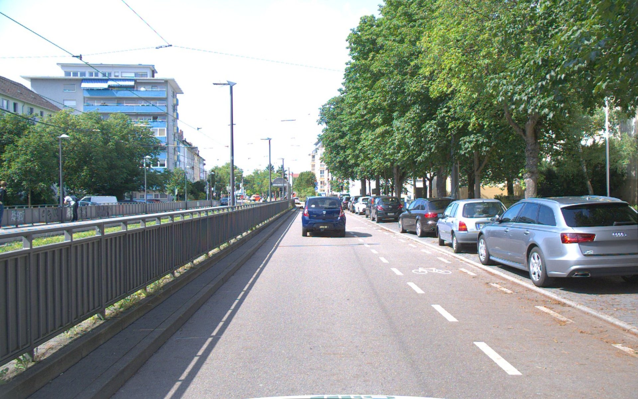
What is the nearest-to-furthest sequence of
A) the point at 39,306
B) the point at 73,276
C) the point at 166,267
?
the point at 39,306, the point at 73,276, the point at 166,267

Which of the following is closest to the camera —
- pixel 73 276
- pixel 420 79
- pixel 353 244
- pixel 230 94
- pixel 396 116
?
pixel 73 276

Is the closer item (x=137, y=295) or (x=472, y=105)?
(x=137, y=295)

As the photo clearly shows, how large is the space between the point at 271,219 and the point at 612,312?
2289cm

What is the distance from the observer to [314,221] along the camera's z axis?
65.1ft

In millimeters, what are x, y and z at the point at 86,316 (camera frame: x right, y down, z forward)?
(-2217, 1064, 5006)

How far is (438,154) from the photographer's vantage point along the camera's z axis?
29.2m

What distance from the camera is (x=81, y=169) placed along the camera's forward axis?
191 feet

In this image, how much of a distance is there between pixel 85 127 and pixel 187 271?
175 ft

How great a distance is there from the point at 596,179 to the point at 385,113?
786 inches

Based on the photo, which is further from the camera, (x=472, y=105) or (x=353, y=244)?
(x=472, y=105)

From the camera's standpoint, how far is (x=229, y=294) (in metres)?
8.32

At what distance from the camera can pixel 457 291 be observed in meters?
8.78

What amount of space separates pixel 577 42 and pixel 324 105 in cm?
5661

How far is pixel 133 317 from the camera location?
5904mm

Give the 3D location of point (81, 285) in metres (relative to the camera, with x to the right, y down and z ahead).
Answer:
(-2.23, 0.78, 4.93)

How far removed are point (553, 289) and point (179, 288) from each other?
6027mm

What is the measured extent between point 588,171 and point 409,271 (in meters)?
35.8

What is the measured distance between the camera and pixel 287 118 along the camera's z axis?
1822 inches

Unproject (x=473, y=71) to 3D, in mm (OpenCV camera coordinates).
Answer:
(5297, -4219, 19045)

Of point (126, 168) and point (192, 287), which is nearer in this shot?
point (192, 287)

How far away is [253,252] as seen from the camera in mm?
14157

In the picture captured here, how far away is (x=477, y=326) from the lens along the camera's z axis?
6525 mm
